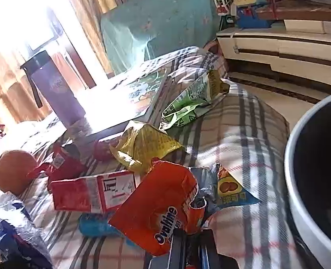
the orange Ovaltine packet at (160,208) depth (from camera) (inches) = 4.8
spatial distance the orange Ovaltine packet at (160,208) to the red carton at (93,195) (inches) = 4.0
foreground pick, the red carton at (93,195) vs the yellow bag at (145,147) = red carton
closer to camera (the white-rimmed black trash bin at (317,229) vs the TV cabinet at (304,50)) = white-rimmed black trash bin
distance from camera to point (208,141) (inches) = 10.0
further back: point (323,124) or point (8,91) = point (8,91)
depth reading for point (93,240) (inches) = 8.3
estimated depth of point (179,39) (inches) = 64.3
